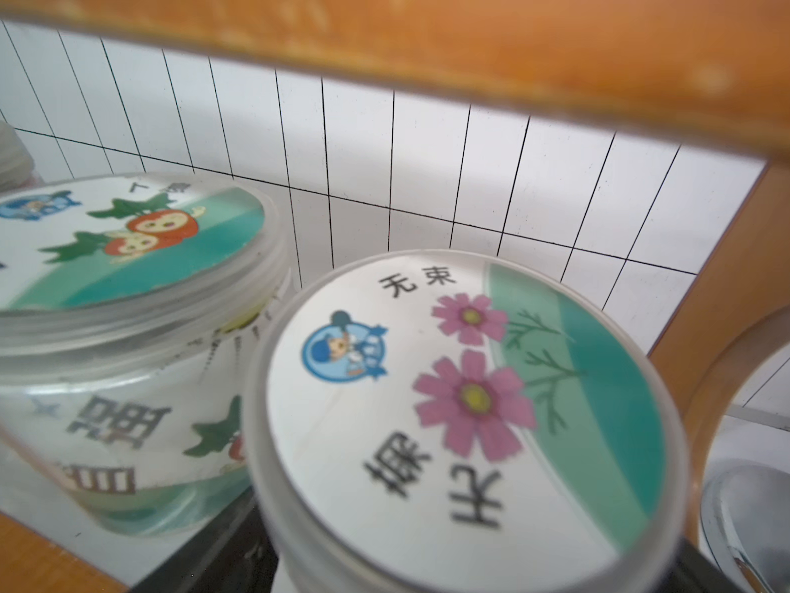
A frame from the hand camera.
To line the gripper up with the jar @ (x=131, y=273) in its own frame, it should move 7 cm to the left and 6 cm up.
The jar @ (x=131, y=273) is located 9 cm from the end effector's fingertips.
